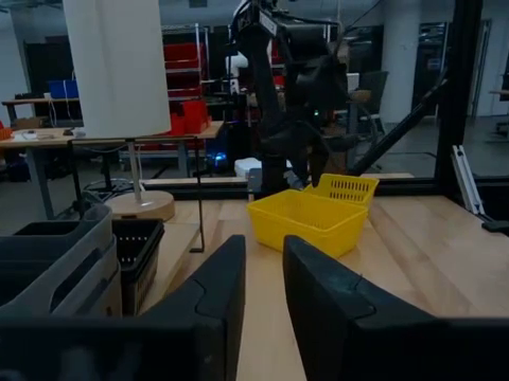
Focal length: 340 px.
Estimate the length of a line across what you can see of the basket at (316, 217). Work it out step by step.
Physical size ≈ 17.6 cm
Edges: (249, 214), (360, 234)
Apparent size = √((360 - 249)² + (234 - 214)²) = 113 px
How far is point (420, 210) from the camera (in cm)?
69.0
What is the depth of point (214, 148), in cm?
326.5
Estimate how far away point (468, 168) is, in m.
0.688
